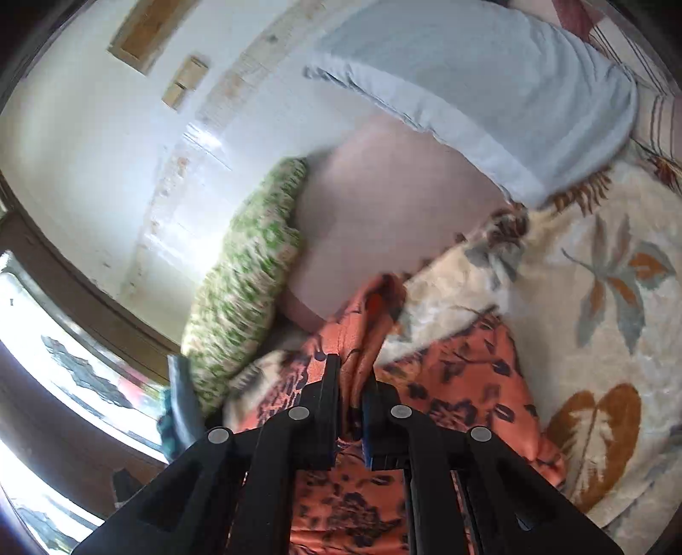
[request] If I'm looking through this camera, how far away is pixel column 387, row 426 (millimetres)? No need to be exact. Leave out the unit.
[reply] 73
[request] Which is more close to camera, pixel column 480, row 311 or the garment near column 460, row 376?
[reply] garment near column 460, row 376
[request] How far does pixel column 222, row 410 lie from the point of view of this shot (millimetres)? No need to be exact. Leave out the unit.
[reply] 630
